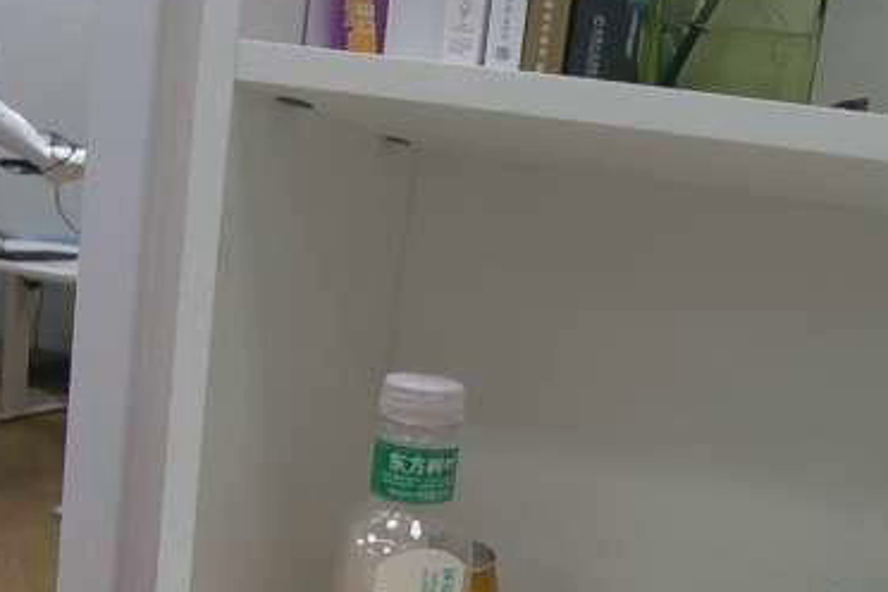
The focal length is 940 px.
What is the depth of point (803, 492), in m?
0.63
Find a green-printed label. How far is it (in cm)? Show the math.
Position in the image: (418, 476)
Edge pixels: (374, 469), (454, 479)
Size in the image = sqrt((454 - 374)**2 + (479 - 469)**2) = 81 px
Real size ~ 3.8 cm
Distance = focal length * real size / size in the image = 940 * 3.8 / 81 = 44.1 cm
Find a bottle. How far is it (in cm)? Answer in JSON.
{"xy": [736, 15], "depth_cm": 48.0}
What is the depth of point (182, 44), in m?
0.68
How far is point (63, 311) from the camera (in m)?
4.15
